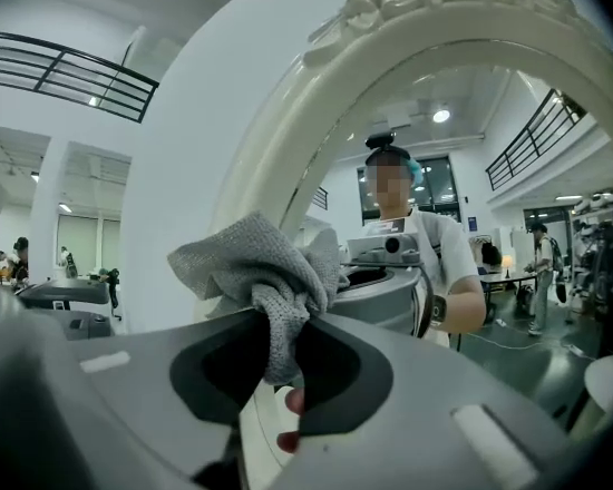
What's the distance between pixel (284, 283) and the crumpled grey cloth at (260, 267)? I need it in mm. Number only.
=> 17
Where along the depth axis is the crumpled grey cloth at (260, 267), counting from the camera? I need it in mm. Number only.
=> 97
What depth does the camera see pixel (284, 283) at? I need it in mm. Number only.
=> 96
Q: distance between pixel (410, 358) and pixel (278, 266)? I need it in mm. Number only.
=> 77
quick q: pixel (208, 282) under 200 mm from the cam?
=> Yes
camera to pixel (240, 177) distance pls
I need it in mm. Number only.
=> 103
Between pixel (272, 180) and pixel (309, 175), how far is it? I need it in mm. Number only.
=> 29
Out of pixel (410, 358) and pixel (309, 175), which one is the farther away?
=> pixel (309, 175)
